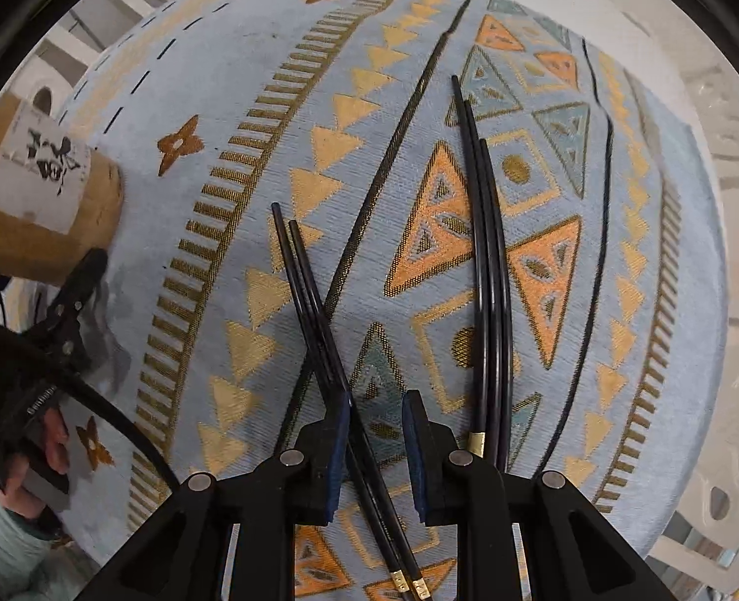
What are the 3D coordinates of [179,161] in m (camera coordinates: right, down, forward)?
(-0.112, -0.084, 0.141)

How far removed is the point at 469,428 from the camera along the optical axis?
12.8 cm

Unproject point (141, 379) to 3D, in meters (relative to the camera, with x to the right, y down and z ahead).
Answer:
(-0.127, 0.041, 0.129)

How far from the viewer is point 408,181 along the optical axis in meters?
0.141

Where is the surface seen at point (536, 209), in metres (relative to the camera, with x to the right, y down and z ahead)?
(0.089, -0.050, 0.140)

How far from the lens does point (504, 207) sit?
0.140m

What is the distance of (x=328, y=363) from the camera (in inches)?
5.12

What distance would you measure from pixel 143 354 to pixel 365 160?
0.156 m

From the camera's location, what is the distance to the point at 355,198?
0.139 meters

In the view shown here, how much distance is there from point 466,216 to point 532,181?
0.164 ft

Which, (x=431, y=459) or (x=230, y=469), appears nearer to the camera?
(x=431, y=459)

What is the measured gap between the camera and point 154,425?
0.416 ft

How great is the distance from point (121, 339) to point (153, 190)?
89 mm

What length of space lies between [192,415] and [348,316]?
9.6 centimetres

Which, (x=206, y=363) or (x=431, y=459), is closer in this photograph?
(x=431, y=459)

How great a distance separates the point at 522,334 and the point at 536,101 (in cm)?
15.3

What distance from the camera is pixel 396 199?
14.0 cm

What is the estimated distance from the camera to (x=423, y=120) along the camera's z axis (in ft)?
0.473

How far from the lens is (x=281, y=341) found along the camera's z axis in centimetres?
13.2

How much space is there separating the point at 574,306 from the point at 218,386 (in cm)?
18.6

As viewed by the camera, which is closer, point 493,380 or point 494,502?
point 494,502
